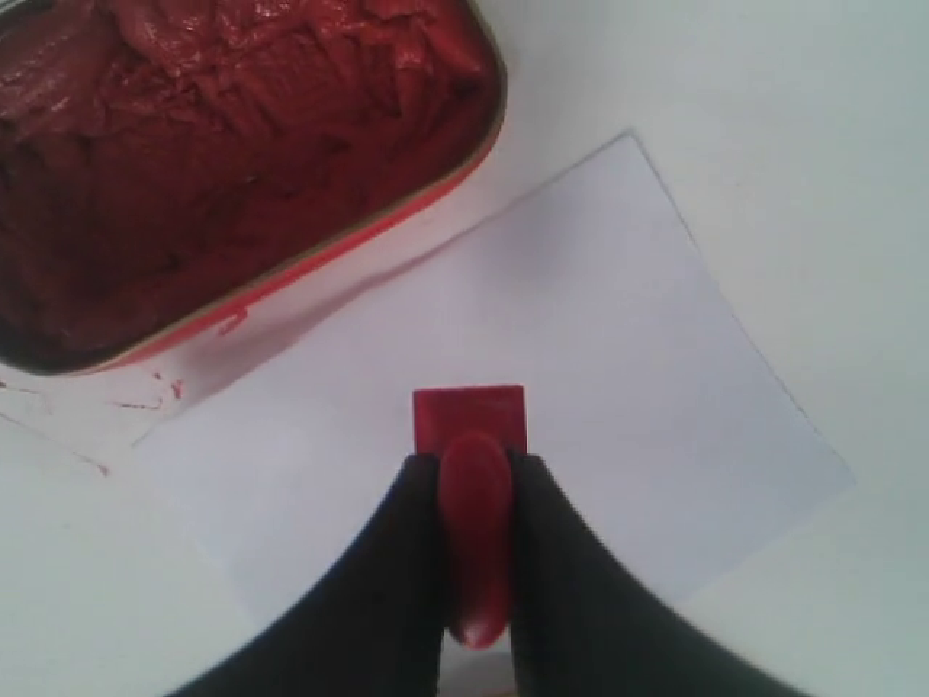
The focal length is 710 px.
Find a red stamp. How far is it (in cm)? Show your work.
Pixel: (468, 421)
Edge pixels: (469, 387), (477, 646)
Size in pixels = sqrt((477 - 469)**2 + (646 - 387)**2) = 259 px
Physical size ~ 4.2 cm
Depth = focal length * physical size / size in pixels = 710 * 4.2 / 259 = 11.5 cm
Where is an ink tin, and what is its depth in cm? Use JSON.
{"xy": [219, 145], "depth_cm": 17.9}
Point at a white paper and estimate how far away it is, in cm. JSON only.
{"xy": [610, 334], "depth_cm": 18.4}
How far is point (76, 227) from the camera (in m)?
0.17
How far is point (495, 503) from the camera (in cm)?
10.5
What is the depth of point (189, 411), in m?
0.18
